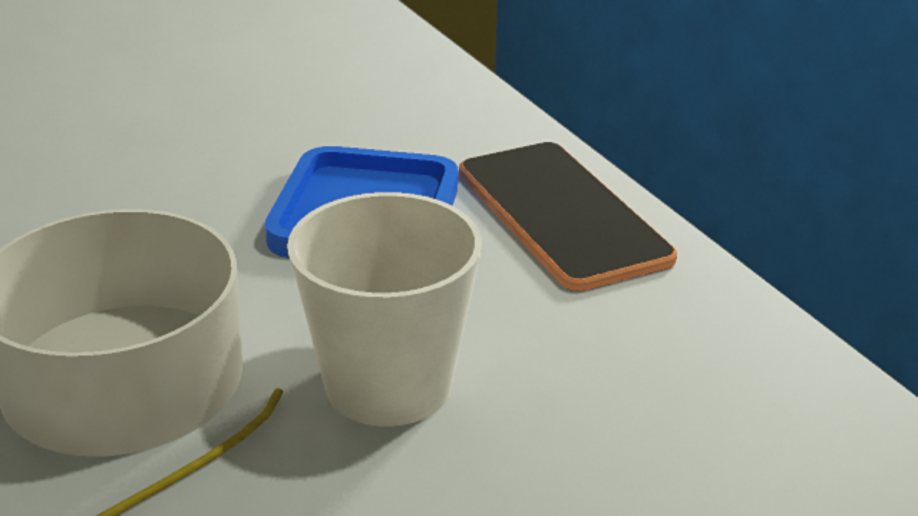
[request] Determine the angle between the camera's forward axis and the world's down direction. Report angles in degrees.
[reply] 57
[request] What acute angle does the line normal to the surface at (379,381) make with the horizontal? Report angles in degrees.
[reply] 9
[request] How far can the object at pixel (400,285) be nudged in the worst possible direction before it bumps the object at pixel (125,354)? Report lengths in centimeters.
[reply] 3.0
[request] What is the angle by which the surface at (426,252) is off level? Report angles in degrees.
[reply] 81
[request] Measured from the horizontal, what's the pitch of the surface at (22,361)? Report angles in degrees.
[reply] 89
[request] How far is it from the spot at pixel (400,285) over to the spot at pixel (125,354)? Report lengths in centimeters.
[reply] 14.0
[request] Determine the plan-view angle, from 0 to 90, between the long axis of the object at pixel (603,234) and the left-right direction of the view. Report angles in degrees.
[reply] 65
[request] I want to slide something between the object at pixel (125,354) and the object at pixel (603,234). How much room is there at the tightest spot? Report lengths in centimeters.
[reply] 17.2
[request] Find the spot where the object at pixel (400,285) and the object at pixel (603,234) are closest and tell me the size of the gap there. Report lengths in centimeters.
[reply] 9.0
